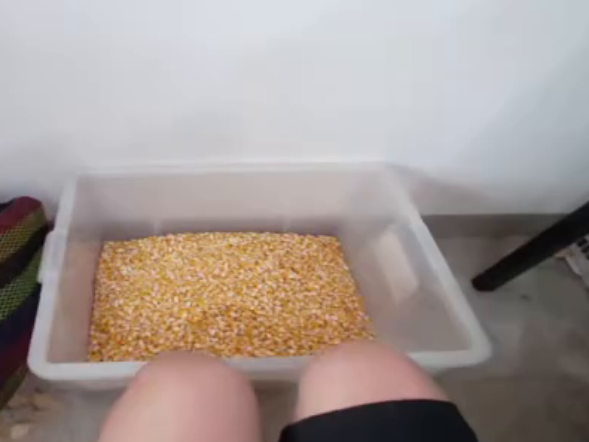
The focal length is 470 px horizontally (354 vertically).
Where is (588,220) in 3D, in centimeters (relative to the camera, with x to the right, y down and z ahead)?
(40.0, -0.7, 77.7)

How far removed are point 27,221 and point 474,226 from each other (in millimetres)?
891

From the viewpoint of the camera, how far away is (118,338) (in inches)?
27.80

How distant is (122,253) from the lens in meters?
0.839

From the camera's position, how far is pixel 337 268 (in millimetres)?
918

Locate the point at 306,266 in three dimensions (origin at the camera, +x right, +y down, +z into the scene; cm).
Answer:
(1.3, 10.8, 89.0)

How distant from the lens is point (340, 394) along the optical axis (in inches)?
15.28

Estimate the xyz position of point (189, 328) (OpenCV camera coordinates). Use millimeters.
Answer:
(-161, 215, 716)

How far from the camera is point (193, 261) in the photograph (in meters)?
0.806

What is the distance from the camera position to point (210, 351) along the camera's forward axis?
0.698 m

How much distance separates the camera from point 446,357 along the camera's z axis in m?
0.579

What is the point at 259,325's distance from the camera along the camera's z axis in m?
0.743

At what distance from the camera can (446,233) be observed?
3.703ft

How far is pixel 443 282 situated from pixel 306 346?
0.824 ft
